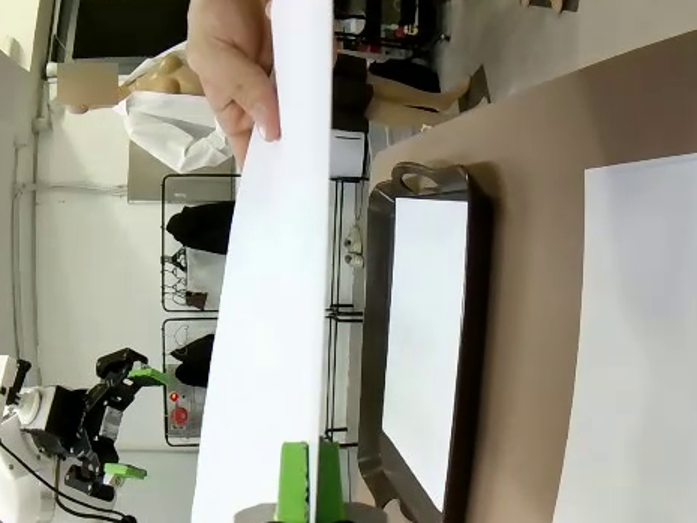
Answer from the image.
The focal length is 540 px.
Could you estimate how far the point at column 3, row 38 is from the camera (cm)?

339.2 cm

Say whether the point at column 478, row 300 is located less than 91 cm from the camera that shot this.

yes

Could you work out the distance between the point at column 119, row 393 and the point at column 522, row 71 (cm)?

185.8 cm

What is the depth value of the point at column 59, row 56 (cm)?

395.4 cm

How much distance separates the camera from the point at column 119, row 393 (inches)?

19.5 in

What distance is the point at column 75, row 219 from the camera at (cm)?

399.9 cm

